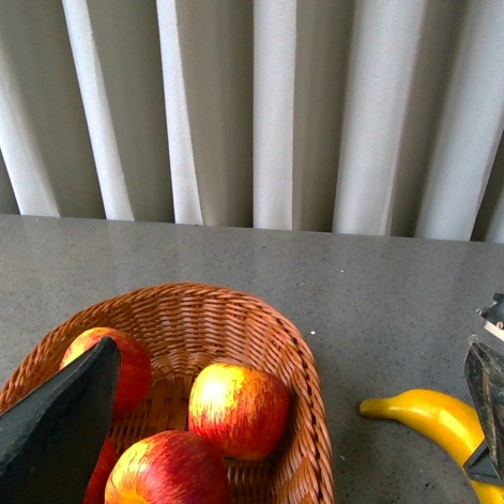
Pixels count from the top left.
How far must I push the gripper forward so the fingertips line up with the apple near (172,473)? In m, please. Reply in plain English. Estimated 0.070 metres.
How far must I push the gripper forward so the fingertips line up with the banana? In m, please. Reply in plain English. Estimated 0.167 metres.
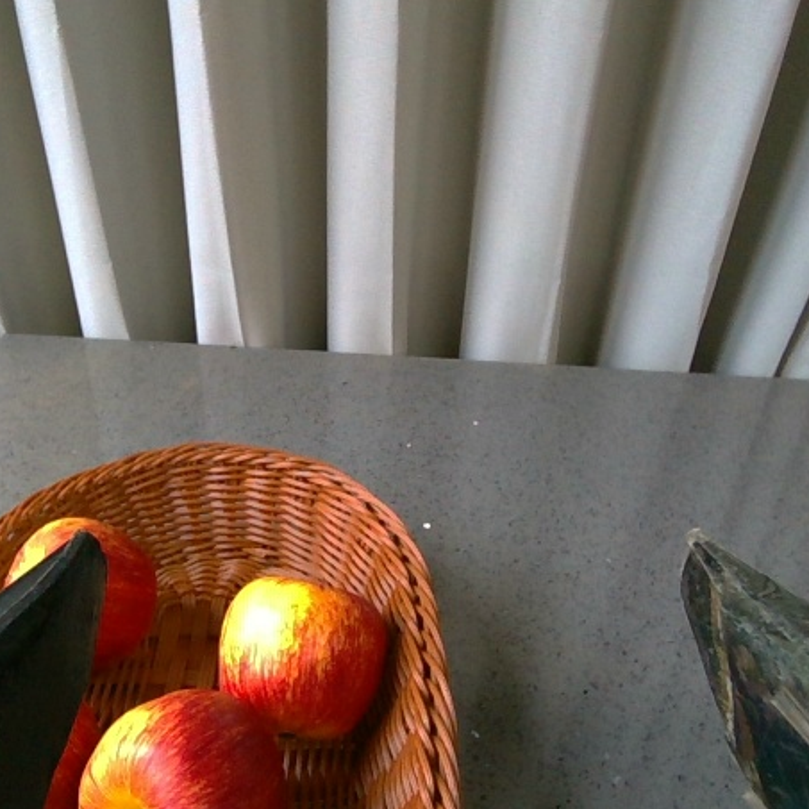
How far must I push the gripper forward so the fingertips line up with the wicker basket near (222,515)? In m, please. Reply in plain English. Estimated 0.264 metres.
How far must I push the gripper forward so the fingertips line up with the top apple near (131,577)? In m, please. Reply in plain English. Estimated 0.177 metres.
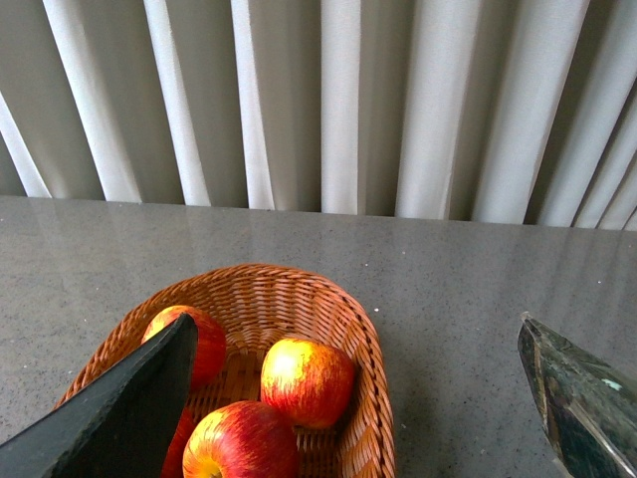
How far must I push the gripper forward so the fingertips line up with the apple near (244,440)? In m, please. Reply in plain English. Estimated 0.070 metres.
How far must I push the gripper forward so the fingertips line up with the wicker basket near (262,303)? In m, please. Reply in plain English. Estimated 0.264 metres.
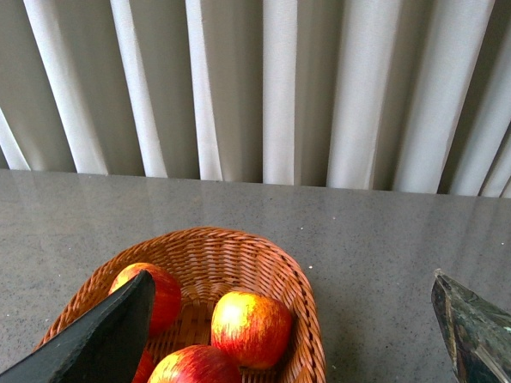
How far must I push the gripper forward so the fingertips line up with the wicker basket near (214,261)? In m, please. Reply in plain English. Estimated 0.265 metres.
How far must I push the gripper forward so the fingertips line up with the top apple near (167,305)? In m, please. Reply in plain English. Estimated 0.168 metres.
